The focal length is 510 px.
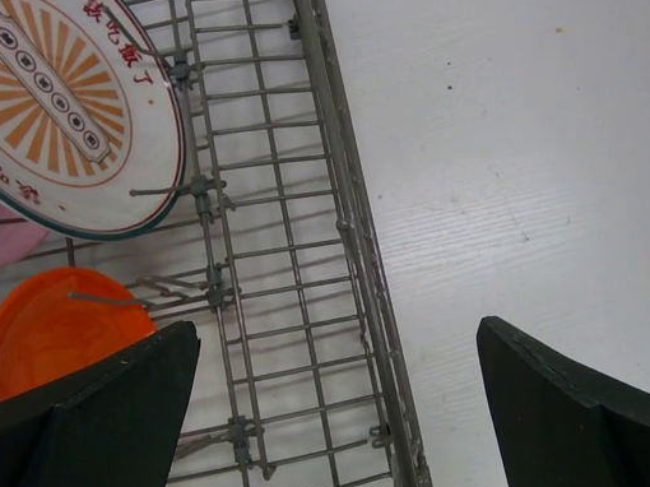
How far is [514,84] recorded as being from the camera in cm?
42.0

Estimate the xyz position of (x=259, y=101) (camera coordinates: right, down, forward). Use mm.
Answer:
(-55, -119, 433)

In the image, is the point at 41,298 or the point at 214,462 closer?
the point at 41,298

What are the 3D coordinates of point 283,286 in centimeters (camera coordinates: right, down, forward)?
(-3.3, 3.4, 40.6)

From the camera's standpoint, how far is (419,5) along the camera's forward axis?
17.35 inches

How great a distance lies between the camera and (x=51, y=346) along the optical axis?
30.1 centimetres

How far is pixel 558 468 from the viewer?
0.09 meters

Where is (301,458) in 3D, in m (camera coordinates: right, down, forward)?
(-0.018, 0.165, 0.382)

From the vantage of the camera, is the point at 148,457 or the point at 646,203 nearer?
the point at 148,457

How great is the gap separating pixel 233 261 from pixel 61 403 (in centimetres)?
30.8

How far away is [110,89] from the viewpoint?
1.191 ft

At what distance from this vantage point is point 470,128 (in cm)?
41.7

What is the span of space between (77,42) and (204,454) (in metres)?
0.31

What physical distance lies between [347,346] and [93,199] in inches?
8.18

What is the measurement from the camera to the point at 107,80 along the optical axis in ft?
1.19

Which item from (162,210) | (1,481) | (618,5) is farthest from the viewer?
(618,5)

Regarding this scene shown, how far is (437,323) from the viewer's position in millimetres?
392

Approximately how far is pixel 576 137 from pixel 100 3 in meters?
0.38

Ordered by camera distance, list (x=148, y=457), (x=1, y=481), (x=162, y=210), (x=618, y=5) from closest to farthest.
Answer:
1. (x=1, y=481)
2. (x=148, y=457)
3. (x=162, y=210)
4. (x=618, y=5)

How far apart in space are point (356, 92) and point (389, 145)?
0.06 m

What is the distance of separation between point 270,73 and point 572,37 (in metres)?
0.26

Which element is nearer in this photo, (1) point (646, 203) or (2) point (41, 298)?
(2) point (41, 298)

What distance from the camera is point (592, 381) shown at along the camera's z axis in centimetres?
8.8
